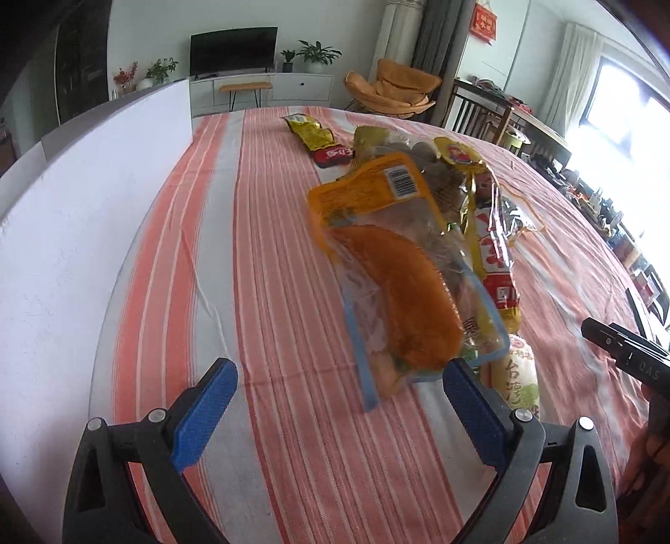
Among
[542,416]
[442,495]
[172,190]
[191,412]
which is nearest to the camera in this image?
[191,412]

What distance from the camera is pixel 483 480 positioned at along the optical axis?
0.09 meters

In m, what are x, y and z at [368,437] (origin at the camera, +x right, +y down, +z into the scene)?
(0.014, 0.071, 0.109)

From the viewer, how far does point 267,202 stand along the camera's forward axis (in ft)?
0.68

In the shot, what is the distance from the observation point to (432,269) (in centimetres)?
13.7

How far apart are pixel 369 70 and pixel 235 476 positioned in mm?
3054

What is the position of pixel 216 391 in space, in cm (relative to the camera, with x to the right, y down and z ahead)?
(-4.9, 4.2, 9.0)

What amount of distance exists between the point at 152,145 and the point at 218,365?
21.8 cm

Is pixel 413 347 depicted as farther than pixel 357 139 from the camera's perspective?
No

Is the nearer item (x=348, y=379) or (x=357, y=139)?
(x=348, y=379)

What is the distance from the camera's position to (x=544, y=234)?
0.28 m

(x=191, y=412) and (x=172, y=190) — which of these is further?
(x=172, y=190)

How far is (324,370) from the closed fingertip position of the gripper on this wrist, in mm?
10

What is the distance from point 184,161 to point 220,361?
0.27 m

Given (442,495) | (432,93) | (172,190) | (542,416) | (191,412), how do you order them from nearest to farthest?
(191,412) → (442,495) → (542,416) → (172,190) → (432,93)

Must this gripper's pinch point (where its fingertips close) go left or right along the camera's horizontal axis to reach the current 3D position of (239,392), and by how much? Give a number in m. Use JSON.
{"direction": "left", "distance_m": 0.048}

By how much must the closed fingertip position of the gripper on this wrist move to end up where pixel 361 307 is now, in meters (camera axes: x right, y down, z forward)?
(0.014, -0.023, 0.024)

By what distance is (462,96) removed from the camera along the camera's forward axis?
1629mm

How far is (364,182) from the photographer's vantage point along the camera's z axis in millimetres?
186

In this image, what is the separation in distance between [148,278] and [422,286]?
0.570ft

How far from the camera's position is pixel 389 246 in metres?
0.15

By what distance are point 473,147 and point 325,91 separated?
2.35 metres

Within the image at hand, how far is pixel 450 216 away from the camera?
0.622 feet

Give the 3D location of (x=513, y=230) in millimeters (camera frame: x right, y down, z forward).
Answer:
(181, -60, 218)

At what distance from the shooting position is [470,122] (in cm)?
169.6

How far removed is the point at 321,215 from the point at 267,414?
14.2 centimetres

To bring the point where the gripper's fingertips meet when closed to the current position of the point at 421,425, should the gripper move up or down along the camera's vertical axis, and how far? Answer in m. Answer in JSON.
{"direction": "down", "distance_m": 0.035}
